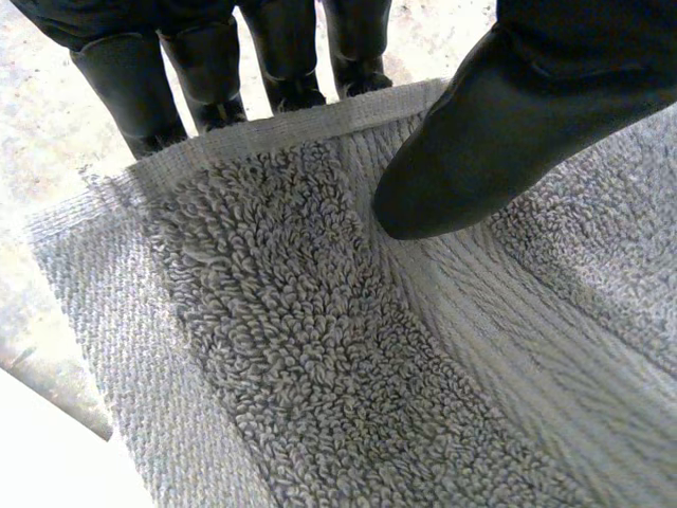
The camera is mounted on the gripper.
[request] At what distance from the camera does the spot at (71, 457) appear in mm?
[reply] 451 millimeters
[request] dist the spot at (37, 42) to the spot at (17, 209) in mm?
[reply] 179 millimeters
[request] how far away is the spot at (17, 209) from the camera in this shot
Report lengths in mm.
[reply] 457 millimeters
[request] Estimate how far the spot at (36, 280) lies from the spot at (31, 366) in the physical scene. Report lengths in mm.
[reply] 104 millimeters
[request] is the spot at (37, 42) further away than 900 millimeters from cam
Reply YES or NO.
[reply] NO
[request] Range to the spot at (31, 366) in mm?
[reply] 489 millimeters
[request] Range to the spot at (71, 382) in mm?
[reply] 506 millimeters
